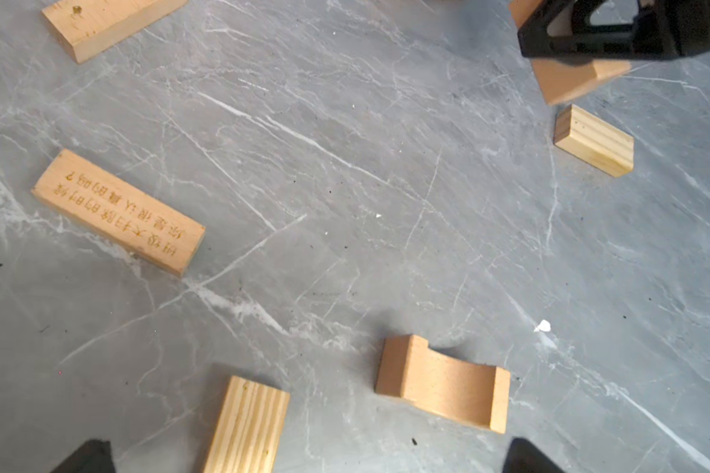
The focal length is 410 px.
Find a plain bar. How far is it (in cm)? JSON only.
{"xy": [116, 7], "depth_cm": 22.0}
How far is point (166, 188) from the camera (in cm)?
21.6
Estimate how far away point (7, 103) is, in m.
0.20
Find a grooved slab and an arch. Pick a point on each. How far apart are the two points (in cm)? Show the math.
Grooved slab: at (237, 462), depth ≈ 17.8 cm
Arch: at (442, 390), depth ≈ 21.9 cm
Gap in the image plane ≈ 10.4 cm
Depth gap = 21.9 − 17.8 = 4.1 cm
Distance = √(gap in the image plane² + depth gap²) = √(10.4² + 4.1²) = 11.2 cm
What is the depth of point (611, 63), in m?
0.20
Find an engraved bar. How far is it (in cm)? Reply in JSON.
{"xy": [119, 212], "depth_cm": 19.2}
